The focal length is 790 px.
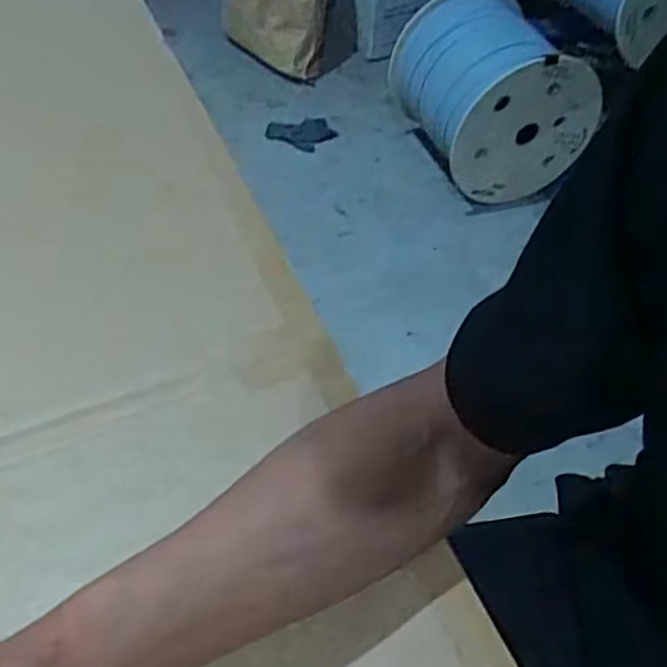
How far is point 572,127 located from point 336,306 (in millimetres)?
635

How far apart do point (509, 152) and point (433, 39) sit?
0.963ft

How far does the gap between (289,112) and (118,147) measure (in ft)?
4.393

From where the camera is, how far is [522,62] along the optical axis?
1.539m

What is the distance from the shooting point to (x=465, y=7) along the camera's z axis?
5.484ft

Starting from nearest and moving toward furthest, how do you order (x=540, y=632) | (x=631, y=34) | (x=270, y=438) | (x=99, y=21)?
(x=540, y=632), (x=270, y=438), (x=99, y=21), (x=631, y=34)

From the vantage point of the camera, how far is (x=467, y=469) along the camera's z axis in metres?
0.410

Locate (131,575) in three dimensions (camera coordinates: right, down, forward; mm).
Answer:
(-89, 106, 351)

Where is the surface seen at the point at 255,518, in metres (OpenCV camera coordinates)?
(-0.037, 0.088, 0.379)

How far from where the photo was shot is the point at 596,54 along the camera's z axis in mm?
1963

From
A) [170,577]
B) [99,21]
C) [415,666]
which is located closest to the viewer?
[170,577]

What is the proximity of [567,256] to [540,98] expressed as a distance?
1.339m

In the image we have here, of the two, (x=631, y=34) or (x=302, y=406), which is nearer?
(x=302, y=406)

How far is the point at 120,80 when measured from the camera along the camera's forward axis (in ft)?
3.439

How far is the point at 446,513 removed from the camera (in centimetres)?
40.9

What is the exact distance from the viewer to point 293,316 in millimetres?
556

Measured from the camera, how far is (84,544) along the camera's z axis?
48.1cm

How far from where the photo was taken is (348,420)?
1.358 feet

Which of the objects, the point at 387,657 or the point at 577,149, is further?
the point at 577,149

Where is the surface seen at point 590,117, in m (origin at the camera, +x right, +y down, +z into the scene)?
(0.537, -0.451, 1.643)

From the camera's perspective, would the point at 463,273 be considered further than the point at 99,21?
Yes

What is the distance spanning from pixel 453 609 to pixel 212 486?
0.161m

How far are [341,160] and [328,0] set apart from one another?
0.502 m
